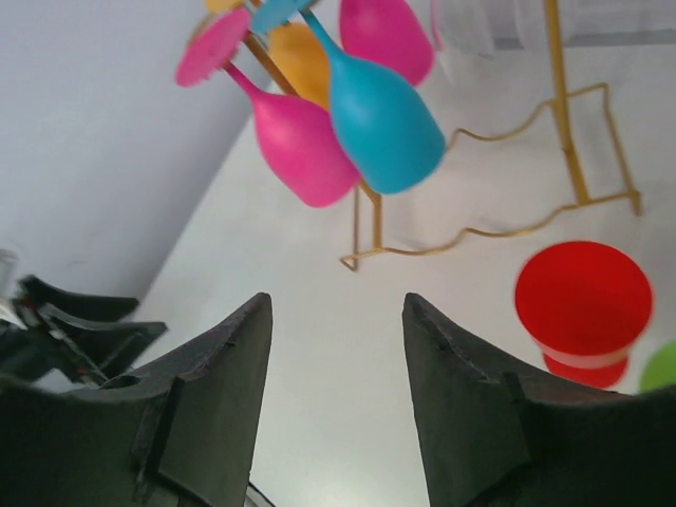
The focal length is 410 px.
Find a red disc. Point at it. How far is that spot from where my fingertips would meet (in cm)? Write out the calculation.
Where the fingertips would meet: at (336, 300), depth ≈ 14.9 cm
Red disc: at (583, 296), depth ≈ 28.4 cm
Ahead = object depth − fingertip depth = 28.4 − 14.9 = 13.5 cm
Right of the fingertips ≈ 17.0 cm
Down from the fingertips ≈ 1.3 cm
Distance = √(ahead² + right² + down²) = √(13.5² + 17.0² + 1.3²) = 21.7 cm
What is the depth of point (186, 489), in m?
0.071
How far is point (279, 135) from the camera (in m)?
0.353
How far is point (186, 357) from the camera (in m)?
0.087
